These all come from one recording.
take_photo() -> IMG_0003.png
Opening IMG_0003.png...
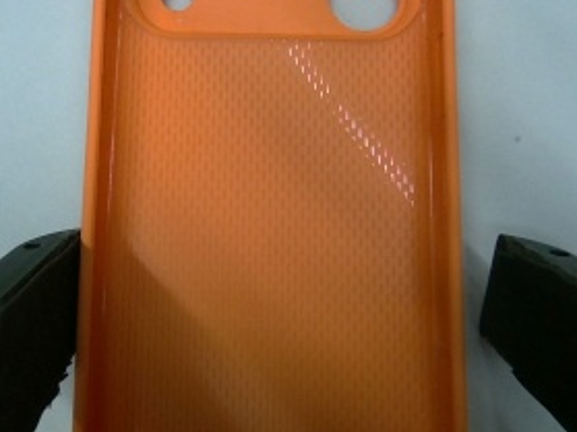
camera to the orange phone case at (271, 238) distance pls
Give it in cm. That's 8.6 centimeters.
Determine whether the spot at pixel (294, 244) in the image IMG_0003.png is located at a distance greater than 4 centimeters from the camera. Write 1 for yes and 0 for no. 1
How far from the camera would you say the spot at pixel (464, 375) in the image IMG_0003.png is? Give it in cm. Around 8.5 centimeters.
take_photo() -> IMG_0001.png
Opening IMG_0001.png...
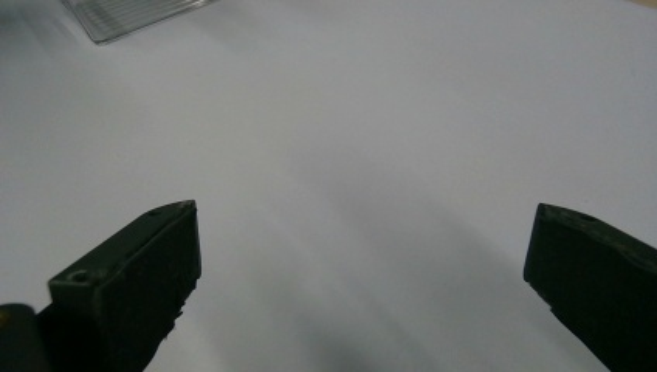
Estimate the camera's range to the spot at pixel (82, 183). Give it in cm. Looks like 19.6 centimeters.
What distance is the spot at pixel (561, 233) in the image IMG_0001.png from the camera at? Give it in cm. The spot at pixel (561, 233) in the image IMG_0001.png sits about 8.1 centimeters away.
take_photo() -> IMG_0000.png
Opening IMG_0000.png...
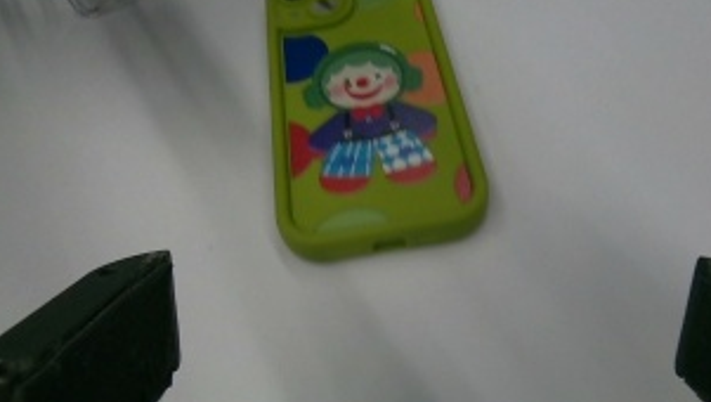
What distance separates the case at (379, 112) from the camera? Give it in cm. About 20.2 centimeters.
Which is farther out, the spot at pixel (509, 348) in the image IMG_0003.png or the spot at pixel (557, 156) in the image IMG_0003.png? The spot at pixel (557, 156) in the image IMG_0003.png is the farther one.
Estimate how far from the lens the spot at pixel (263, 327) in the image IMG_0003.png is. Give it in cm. 8.4 centimeters or so.
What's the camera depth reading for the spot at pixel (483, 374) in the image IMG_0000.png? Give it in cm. 15.4 centimeters, roughly.
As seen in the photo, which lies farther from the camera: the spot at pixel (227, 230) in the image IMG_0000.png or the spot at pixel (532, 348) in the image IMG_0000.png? Farther: the spot at pixel (227, 230) in the image IMG_0000.png
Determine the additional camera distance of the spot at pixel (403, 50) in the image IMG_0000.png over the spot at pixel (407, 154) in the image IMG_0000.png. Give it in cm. The spot at pixel (403, 50) in the image IMG_0000.png is farther by 2.9 centimeters.
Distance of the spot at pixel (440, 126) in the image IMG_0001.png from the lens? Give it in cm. I'd estimate 20.8 centimeters.
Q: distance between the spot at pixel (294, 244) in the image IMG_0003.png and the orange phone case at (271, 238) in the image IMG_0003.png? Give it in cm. Approximately 0.4 centimeters.
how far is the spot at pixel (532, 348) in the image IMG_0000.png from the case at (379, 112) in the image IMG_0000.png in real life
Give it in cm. 10.4 centimeters
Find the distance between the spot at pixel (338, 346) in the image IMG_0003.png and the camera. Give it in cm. Somewhere near 8.5 centimeters.
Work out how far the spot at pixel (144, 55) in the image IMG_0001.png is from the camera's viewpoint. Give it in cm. Somewhere near 27.8 centimeters.
